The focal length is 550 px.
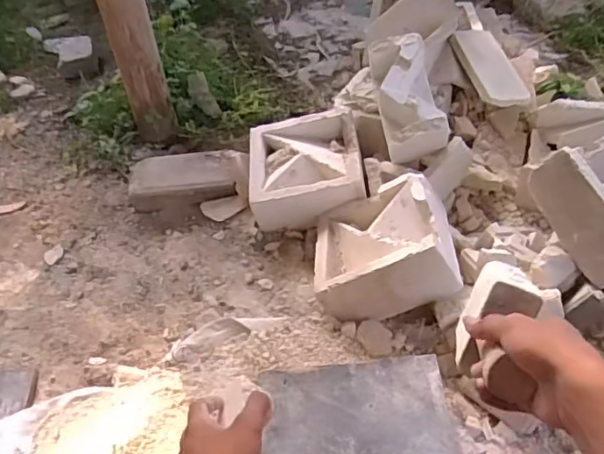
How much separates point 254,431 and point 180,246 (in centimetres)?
61.1

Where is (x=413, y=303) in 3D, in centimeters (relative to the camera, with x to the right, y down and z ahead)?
(16.1, 11.0, 79.4)

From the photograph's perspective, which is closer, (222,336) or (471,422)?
(471,422)

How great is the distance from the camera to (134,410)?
76.3 cm

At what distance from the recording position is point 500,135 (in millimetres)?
1097

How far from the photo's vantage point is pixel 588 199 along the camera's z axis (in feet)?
2.54

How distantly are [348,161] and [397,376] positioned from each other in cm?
39.8

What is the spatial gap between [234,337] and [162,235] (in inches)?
12.41

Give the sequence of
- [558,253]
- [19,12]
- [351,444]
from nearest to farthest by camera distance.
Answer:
[351,444]
[558,253]
[19,12]

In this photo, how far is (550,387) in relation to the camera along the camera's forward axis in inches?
15.56

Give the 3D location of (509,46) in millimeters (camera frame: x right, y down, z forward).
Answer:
(473, -413, 1259)

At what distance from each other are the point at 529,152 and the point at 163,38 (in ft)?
2.69

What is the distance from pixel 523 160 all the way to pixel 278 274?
0.52 m

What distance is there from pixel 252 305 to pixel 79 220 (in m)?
0.45

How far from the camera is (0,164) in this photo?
129.5cm

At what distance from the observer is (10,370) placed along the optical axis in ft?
2.86

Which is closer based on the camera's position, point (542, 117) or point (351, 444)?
point (351, 444)

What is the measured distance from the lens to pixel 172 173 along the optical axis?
1.08 metres

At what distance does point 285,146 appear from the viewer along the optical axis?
1034 mm

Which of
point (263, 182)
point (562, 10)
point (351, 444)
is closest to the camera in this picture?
point (351, 444)

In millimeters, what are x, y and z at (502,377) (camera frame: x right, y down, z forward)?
(159, 119, 436)

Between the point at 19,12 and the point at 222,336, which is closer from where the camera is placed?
the point at 222,336

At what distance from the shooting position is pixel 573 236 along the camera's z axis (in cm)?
81.2
